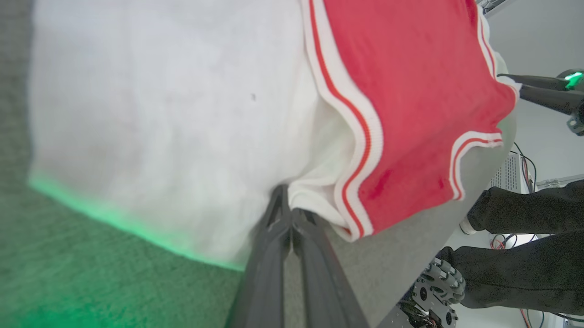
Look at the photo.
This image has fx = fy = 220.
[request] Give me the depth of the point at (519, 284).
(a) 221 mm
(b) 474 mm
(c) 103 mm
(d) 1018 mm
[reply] b
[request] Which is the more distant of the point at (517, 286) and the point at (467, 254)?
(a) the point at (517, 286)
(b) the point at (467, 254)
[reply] b
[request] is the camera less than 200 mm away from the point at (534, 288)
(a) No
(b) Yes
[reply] a
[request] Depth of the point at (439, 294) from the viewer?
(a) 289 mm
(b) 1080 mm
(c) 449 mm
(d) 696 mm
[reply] c
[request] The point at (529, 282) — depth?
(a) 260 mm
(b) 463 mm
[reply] b
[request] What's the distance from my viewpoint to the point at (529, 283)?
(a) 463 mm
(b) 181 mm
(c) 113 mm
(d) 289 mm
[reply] a
